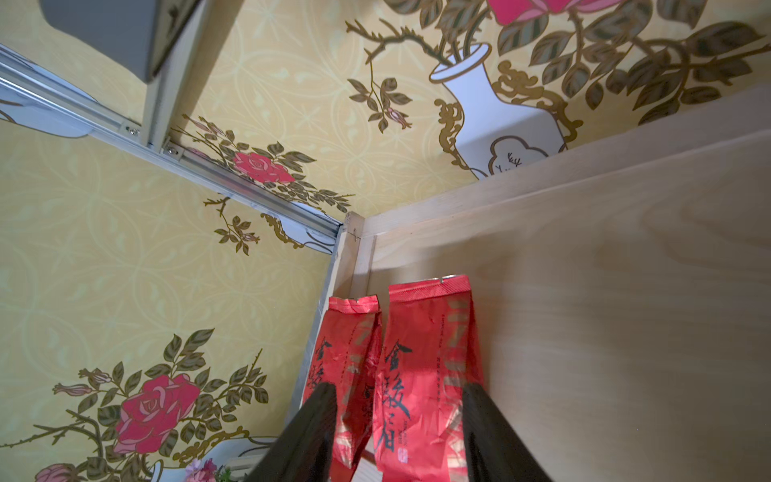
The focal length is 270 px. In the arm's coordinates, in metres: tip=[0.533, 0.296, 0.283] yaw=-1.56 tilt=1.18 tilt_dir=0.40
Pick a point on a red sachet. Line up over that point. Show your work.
Red sachet: pixel (429, 355)
Where the gripper would land: (456, 404)
Error right in the image ≈ -0.011 m
Error up in the image ≈ 0.020 m
Image right, in the arm's axes = (cos(yaw), sin(yaw)) = (cos(-1.56), sin(-1.56)) = (0.011, -1.000)
Image up, in the arm's axes = (-sin(yaw), cos(yaw)) = (1.000, 0.011)
Move = error right × image right + error up × image up = -0.011 × (0.011, -1.000) + 0.020 × (1.000, 0.011) = (0.020, 0.011) m
New position = tip + move = (0.533, 0.296) + (0.020, 0.011) = (0.553, 0.307) m
Distance to move = √(0.020² + 0.011²) = 0.023 m
Lined up before moving (within 0.02 m)? 0.023 ≥ 0.02, so no
